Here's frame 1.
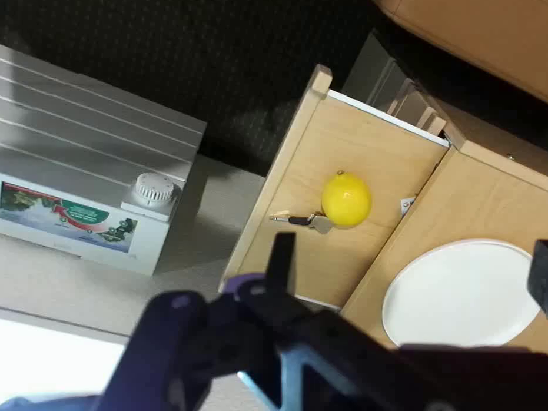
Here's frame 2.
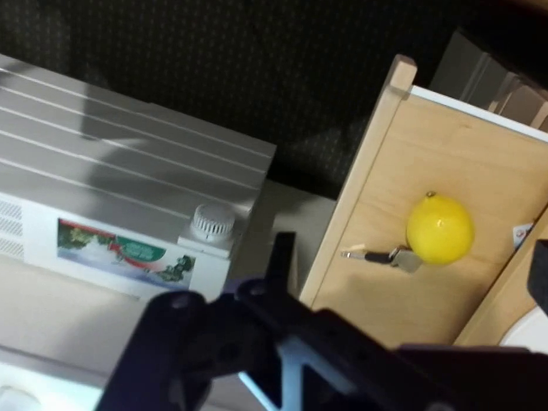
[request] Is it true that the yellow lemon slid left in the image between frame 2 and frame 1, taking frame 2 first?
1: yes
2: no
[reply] 1: yes
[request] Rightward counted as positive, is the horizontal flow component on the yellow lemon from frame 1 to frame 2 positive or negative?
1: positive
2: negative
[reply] 1: positive
